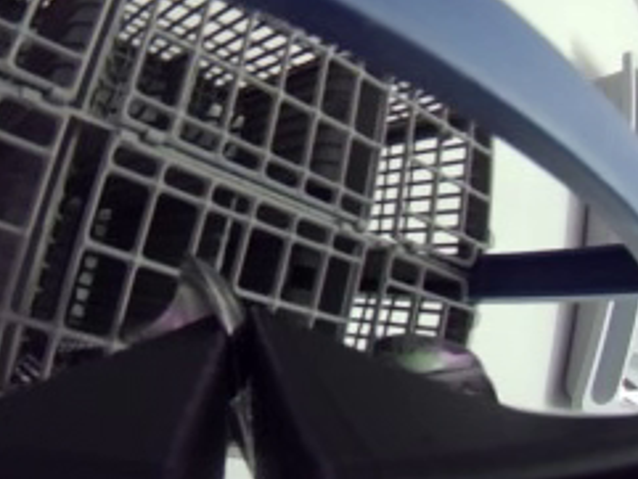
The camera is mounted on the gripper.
the spot at (520, 62) vs the spot at (575, 223), which is further away
Tell me briefly. The spot at (575, 223) is further.
Next: the spot at (427, 239) or the spot at (538, 197), which is closer to the camera? Tell me briefly. The spot at (427, 239), I think.
Judging from the image, how far is the spot at (520, 62) from the spot at (538, 197)? Measure in cm. Tell me briefly. About 45.4cm.
